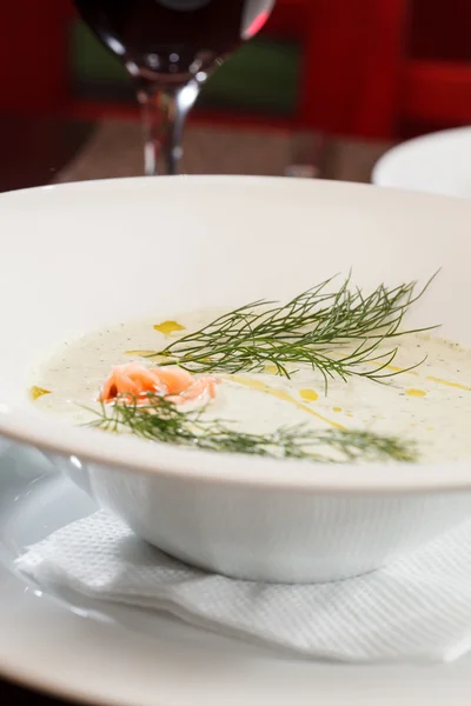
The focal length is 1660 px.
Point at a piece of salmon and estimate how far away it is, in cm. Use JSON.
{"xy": [157, 384], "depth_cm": 49.3}
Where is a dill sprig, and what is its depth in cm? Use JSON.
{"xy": [245, 443], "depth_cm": 45.6}
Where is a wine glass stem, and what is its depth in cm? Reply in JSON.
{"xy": [165, 126], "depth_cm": 73.2}
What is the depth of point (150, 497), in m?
0.448
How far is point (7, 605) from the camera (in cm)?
45.5
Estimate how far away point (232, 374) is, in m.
0.521
